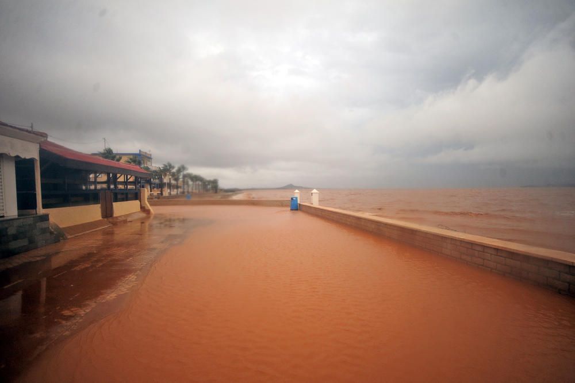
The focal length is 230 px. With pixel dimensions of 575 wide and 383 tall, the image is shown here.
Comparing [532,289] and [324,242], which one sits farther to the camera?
[324,242]

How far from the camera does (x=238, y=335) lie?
114 inches

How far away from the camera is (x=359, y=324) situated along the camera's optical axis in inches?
122

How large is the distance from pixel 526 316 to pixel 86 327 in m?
6.01

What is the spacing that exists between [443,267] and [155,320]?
566 centimetres

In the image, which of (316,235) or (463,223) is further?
(463,223)

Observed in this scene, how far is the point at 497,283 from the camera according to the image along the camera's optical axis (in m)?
4.14

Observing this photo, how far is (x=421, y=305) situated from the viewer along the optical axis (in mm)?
3535

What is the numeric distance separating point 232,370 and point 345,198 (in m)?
52.3

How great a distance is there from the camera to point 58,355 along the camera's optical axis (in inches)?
101

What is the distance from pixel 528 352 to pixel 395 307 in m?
1.40

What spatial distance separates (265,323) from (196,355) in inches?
36.5

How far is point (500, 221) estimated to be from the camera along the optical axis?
15406mm

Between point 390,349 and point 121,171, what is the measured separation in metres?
16.1

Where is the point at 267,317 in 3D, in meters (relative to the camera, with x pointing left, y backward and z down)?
(0.29, -3.30, 1.82)

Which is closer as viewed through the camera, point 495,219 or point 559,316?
point 559,316

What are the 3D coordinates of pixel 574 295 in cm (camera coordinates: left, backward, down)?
(-437, -349, 159)

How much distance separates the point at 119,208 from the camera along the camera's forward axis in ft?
45.2

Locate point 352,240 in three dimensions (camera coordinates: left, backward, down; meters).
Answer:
(-2.28, -7.99, 1.73)

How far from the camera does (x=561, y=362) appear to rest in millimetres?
2354

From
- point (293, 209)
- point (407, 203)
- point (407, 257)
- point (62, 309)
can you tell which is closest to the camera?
point (62, 309)

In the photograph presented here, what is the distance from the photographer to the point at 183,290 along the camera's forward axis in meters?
4.21

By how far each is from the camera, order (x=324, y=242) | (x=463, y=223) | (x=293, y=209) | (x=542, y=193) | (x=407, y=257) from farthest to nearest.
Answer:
(x=542, y=193) > (x=293, y=209) > (x=463, y=223) > (x=324, y=242) > (x=407, y=257)
